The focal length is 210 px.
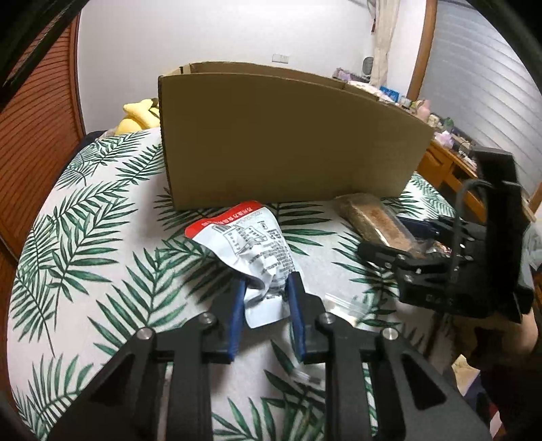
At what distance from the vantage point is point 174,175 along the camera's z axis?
155mm

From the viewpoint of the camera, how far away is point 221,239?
0.398ft

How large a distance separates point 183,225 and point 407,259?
0.19 m

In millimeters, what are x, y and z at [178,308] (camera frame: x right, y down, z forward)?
(-60, 56, 122)

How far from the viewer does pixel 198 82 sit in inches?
4.14

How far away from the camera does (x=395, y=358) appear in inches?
1.92

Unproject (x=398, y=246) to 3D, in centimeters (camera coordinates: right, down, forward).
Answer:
(12.5, 2.1, 17.1)

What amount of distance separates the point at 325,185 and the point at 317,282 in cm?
10.5

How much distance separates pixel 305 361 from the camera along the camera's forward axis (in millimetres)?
63

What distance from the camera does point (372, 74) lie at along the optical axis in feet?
4.78

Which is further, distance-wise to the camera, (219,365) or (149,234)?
(149,234)

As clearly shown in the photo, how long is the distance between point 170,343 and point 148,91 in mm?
2034

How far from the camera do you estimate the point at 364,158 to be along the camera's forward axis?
0.637ft

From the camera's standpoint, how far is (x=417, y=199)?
28.4 cm

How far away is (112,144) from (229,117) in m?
0.30

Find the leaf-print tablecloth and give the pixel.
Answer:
(85,237)

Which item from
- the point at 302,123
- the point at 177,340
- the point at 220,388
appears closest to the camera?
the point at 177,340

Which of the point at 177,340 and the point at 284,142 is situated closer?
the point at 177,340
